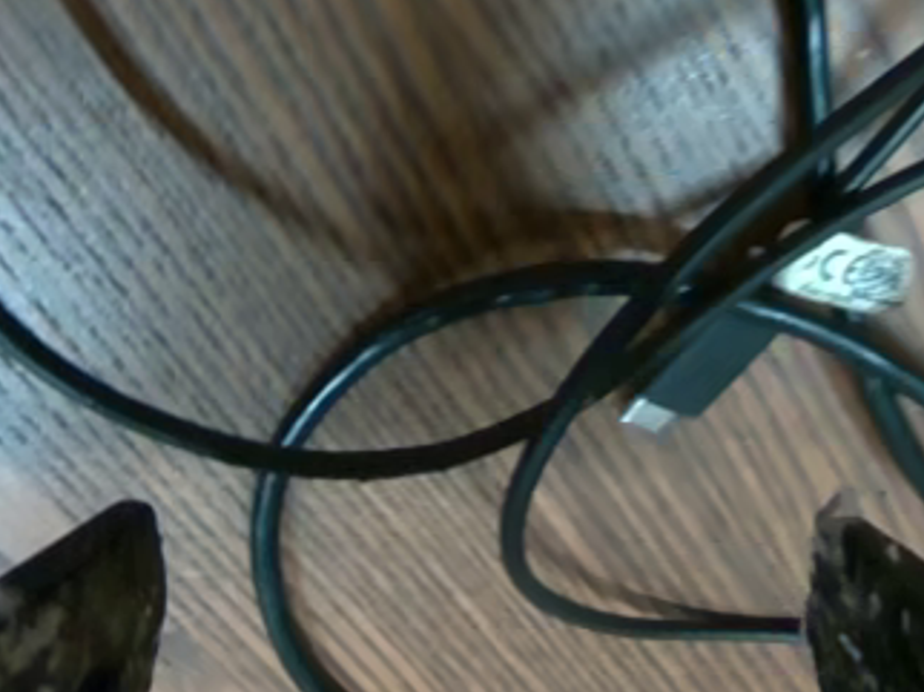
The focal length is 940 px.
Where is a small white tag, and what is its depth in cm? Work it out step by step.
Location: (850, 274)
Edges: (836, 307), (854, 237)
Size in the image = √((854 - 836)² + (307 - 237)²) = 72 px
Actual size ≈ 1.1 cm
Distance from the camera = focal length · actual size / size in the image = 940 · 1.1 / 72 = 14.4 cm
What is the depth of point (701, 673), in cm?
16.9
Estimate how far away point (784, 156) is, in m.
0.12
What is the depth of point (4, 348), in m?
0.13
